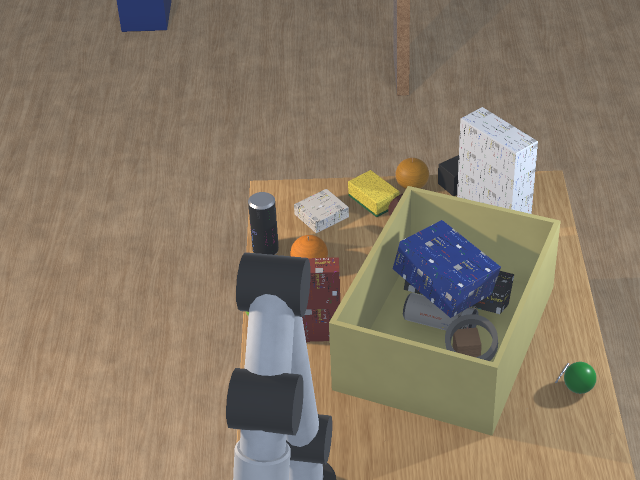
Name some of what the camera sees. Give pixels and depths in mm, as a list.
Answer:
- box [496,162]: 2609 mm

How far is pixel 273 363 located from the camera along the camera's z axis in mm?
1684

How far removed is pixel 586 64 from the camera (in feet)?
14.445

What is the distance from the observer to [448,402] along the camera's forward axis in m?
2.272

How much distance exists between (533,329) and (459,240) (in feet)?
0.702

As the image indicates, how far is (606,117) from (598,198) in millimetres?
411

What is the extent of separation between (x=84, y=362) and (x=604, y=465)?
1.641 m

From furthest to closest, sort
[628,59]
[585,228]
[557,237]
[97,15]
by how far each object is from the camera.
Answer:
[97,15] > [628,59] > [585,228] > [557,237]

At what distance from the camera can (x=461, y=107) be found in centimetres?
424.3

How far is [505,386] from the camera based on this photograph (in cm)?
229.2

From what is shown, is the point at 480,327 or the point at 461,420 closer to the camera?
the point at 461,420

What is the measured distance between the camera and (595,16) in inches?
182.14

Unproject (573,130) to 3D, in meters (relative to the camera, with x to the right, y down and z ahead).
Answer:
(0.793, -0.343, 4.129)

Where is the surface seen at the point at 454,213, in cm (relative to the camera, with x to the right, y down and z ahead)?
(25.7, -5.1, 252.3)

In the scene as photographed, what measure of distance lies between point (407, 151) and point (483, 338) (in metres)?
1.686

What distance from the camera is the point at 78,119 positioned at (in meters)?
4.270

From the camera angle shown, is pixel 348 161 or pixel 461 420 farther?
pixel 348 161

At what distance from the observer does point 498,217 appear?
248.6 centimetres
